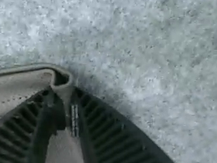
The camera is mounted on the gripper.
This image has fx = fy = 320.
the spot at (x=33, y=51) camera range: 134 mm
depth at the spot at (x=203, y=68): 140 mm
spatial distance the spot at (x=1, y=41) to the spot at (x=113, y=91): 54 mm
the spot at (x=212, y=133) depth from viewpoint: 157 mm
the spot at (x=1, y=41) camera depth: 132 mm
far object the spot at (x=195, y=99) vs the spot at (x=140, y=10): The spot at (x=195, y=99)
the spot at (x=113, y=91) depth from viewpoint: 145 mm
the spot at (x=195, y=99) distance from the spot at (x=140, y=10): 49 mm
